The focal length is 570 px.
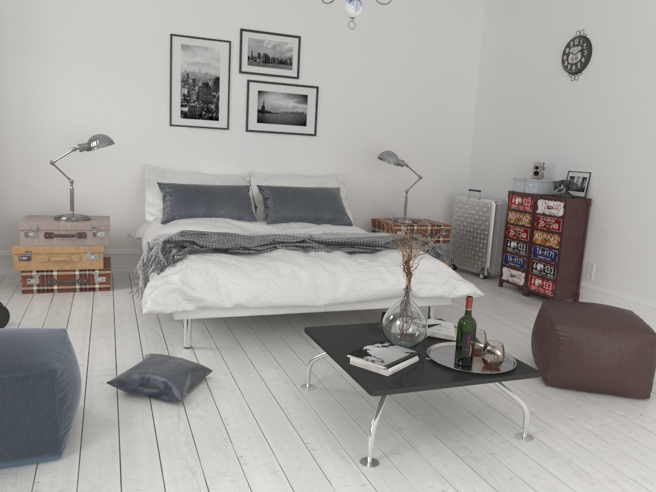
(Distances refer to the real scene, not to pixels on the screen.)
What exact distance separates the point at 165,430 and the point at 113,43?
3.78m

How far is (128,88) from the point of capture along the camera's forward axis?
5053mm

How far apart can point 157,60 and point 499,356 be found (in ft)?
13.5

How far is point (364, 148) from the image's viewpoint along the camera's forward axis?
5.96 m

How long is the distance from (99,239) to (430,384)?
3223 mm

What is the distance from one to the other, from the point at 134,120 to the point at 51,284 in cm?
164

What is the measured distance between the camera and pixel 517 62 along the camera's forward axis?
18.7 ft

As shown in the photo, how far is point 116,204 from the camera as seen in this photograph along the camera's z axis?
5180mm

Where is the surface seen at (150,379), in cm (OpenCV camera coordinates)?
(-84, 63, 268)

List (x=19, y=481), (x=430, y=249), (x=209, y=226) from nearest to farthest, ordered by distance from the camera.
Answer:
(x=19, y=481) → (x=430, y=249) → (x=209, y=226)

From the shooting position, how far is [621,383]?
2960 millimetres

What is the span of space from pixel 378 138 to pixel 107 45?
2.74 m

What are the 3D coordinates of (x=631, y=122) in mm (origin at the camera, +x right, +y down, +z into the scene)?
(2383, -969, 4464)

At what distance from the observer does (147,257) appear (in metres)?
3.76

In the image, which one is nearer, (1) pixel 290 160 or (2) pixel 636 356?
(2) pixel 636 356

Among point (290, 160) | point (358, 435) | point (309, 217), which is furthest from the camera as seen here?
point (290, 160)

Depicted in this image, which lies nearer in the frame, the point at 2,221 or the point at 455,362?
the point at 455,362

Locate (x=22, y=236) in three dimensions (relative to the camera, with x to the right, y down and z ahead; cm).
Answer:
(-232, -8, 431)

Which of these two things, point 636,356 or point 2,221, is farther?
point 2,221

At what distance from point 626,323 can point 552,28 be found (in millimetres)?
3319

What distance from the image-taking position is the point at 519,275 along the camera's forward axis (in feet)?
17.3

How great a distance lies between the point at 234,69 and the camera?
5.35 m

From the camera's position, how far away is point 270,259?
3576 millimetres
